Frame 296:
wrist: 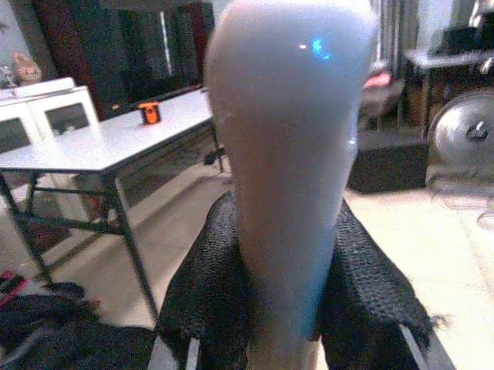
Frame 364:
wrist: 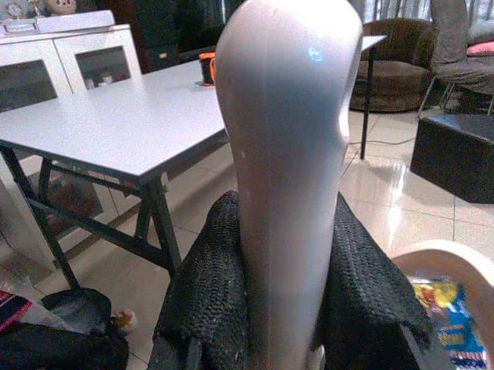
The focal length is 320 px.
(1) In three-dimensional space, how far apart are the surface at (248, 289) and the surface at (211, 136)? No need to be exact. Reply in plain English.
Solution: Straight-line distance, the surface at (248, 289) to the surface at (211, 136): 47 centimeters.
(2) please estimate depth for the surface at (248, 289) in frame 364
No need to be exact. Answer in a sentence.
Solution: Along the camera's viewing axis, the surface at (248, 289) in frame 364 is 7 centimeters out.
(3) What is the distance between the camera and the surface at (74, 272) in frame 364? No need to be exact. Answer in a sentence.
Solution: From the look of it, the surface at (74, 272) in frame 364 is 116 centimeters from the camera.
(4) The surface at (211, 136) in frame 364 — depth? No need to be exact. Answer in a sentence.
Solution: The camera is separated from the surface at (211, 136) in frame 364 by 52 centimeters.
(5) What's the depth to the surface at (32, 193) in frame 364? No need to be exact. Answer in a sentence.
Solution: The estimated depth of the surface at (32, 193) in frame 364 from the camera is 85 centimeters.
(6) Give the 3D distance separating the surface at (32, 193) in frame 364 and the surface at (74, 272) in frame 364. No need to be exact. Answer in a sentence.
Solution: Measured in 3D, the distance from the surface at (32, 193) in frame 364 to the surface at (74, 272) in frame 364 is 44 centimeters.
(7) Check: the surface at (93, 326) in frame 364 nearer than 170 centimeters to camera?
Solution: Yes
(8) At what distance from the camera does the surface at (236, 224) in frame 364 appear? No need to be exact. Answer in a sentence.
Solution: Relative to the camera, the surface at (236, 224) in frame 364 sits at a depth of 7 centimeters.
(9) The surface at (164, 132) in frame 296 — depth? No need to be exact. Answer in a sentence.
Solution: Seen from the camera, the surface at (164, 132) in frame 296 lies at a depth of 105 centimeters.
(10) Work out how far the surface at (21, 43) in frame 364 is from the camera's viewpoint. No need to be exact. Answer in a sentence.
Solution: The camera depth at the surface at (21, 43) in frame 364 is 99 centimeters.
